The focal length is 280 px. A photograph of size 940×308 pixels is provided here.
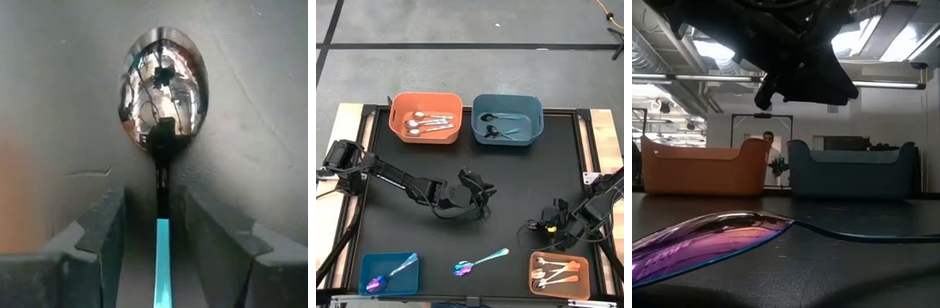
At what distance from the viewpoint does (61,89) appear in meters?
0.112

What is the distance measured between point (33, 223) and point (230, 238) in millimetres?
78

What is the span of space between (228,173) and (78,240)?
2.52 inches

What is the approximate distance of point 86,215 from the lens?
75 mm

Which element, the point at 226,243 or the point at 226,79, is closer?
the point at 226,243

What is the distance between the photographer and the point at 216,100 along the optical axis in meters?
0.108

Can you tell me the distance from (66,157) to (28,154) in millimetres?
17

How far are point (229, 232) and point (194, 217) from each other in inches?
0.89

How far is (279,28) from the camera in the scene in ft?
0.353

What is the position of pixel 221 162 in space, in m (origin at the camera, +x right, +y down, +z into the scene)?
(0.025, 0.003, 0.106)

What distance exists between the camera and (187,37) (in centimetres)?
10.7

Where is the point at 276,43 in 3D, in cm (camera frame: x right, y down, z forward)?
(4.6, -4.2, 10.7)

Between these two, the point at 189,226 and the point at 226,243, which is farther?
the point at 189,226

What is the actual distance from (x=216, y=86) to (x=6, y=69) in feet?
0.290

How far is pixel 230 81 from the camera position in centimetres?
10.8

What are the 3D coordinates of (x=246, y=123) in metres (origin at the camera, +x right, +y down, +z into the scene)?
(0.034, -0.011, 0.106)

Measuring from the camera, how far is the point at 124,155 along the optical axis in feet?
0.356

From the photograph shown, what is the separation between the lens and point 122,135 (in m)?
0.109

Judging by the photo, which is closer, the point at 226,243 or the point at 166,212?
the point at 226,243

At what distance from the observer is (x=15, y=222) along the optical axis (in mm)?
110

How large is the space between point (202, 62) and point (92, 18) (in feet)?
0.162
